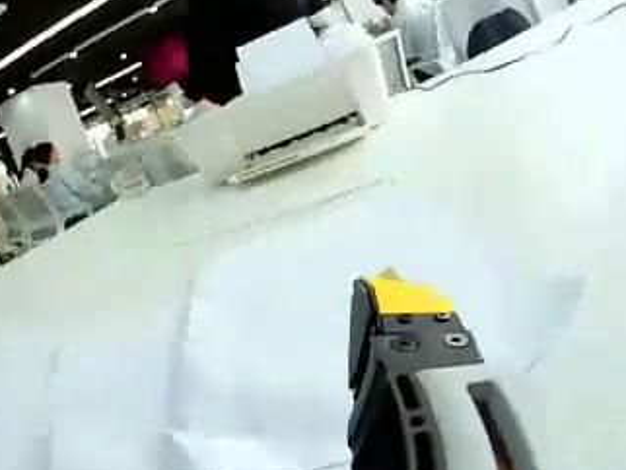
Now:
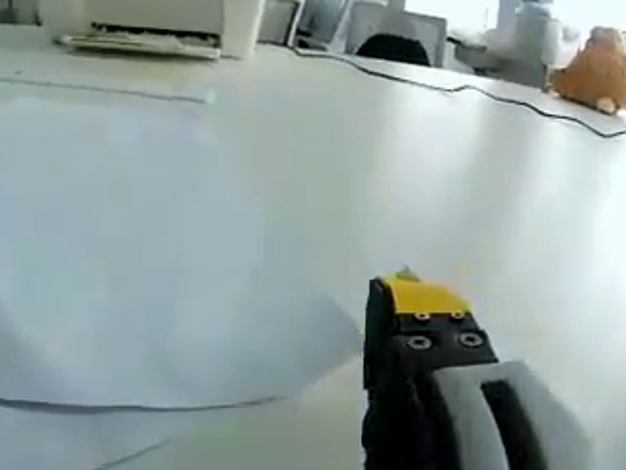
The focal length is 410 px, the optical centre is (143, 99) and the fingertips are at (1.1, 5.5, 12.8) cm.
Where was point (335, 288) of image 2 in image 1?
[562, 266]
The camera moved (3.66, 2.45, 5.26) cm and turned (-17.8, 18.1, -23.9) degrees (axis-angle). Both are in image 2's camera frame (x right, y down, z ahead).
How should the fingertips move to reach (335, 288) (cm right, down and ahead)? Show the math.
Same point in image 1: (562, 266)
Lens distortion: too large to triangulate
Depth by eye ≈ 14.1 cm
Right of the camera ≈ 7.8 cm
Down from the camera ≈ 7.8 cm
From the fingertips = (right, down, depth) - fingertips = (7.8, 7.8, 14.1) - (1.1, 5.5, 12.8) = (6.7, 2.3, 1.3) cm
Between the fingers? no
